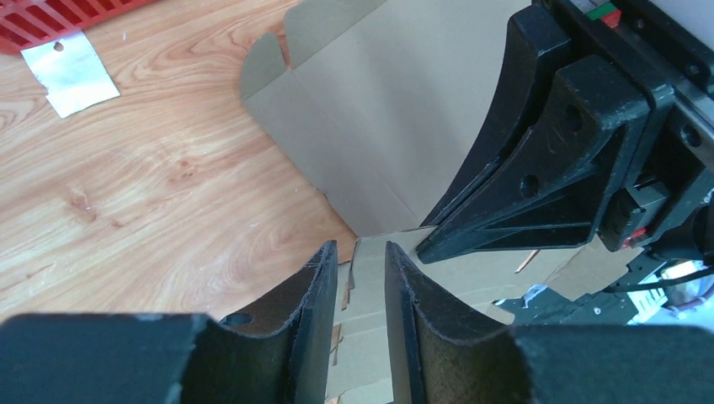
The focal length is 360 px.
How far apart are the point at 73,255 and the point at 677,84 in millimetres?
402

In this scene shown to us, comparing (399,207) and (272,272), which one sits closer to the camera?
(272,272)

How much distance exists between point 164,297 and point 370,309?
0.704 ft

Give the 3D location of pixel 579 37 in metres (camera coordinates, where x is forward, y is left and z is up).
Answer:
(0.102, -0.062, 0.048)

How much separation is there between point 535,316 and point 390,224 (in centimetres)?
19.9

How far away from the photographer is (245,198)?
1.140 feet

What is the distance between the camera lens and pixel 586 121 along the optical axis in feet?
0.306

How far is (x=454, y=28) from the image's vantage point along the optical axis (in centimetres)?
41.3

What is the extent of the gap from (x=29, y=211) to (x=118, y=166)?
77 millimetres

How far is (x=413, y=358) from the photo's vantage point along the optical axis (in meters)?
0.066

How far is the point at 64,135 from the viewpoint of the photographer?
315 millimetres

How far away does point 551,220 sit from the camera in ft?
0.508

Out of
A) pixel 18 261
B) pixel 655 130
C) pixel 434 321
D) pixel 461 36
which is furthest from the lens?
pixel 461 36

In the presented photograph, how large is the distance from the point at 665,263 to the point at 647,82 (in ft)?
1.579

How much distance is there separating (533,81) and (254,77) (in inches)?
11.39

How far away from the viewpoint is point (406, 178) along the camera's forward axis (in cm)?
38.7

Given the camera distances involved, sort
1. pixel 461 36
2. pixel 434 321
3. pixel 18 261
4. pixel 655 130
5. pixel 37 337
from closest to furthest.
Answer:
pixel 37 337, pixel 434 321, pixel 655 130, pixel 18 261, pixel 461 36

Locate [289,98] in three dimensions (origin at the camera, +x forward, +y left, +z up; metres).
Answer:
(0.364, 0.074, 0.107)

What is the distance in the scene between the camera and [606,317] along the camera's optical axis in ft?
1.405

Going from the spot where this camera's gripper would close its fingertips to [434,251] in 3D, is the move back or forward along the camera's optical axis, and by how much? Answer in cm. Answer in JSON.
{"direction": "forward", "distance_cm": 2.8}

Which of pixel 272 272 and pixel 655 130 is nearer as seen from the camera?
pixel 655 130

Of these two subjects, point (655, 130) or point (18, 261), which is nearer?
point (655, 130)

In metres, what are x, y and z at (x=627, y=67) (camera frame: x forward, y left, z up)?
(0.090, -0.066, 0.035)

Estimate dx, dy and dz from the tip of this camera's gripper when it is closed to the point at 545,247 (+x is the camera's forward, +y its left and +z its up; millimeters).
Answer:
(23, -88, -2)

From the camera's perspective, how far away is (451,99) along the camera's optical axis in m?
0.406

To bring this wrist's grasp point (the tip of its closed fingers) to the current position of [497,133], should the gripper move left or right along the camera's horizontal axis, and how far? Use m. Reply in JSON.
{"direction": "right", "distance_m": 0.053}

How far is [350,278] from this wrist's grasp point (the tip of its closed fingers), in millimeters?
40
